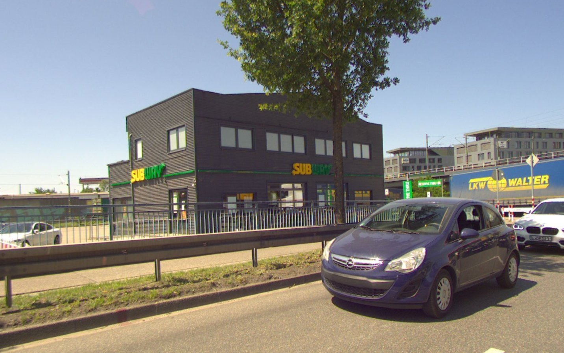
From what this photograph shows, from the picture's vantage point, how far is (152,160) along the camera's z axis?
71.6 feet

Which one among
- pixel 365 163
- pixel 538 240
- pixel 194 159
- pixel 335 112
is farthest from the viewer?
pixel 365 163

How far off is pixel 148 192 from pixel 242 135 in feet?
20.8

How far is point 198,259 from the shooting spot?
8663 millimetres

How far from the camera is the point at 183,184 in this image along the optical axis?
19.6 metres

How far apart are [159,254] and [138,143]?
19236 millimetres

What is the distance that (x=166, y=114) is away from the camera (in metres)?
20.7

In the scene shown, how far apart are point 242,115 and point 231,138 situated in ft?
4.68

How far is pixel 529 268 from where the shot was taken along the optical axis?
8352 millimetres

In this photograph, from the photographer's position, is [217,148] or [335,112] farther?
[217,148]

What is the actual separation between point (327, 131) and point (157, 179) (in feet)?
38.4

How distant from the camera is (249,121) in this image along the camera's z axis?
21539 millimetres

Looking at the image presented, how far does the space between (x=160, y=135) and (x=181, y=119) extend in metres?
2.25

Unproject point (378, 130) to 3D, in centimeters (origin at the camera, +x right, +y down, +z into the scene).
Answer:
(739, -345, 3140)

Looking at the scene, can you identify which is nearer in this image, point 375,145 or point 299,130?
point 299,130

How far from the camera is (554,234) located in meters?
10.7

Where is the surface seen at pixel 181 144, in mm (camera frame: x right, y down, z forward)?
(-5227, -1582, 19888)

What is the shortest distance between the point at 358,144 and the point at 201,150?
14.1 metres

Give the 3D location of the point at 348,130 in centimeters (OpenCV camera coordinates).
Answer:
(464, -311, 2840)

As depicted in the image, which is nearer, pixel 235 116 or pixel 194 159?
pixel 194 159

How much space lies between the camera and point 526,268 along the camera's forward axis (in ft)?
27.5

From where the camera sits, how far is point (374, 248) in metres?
5.07

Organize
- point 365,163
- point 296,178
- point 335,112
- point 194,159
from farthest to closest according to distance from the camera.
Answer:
1. point 365,163
2. point 296,178
3. point 194,159
4. point 335,112
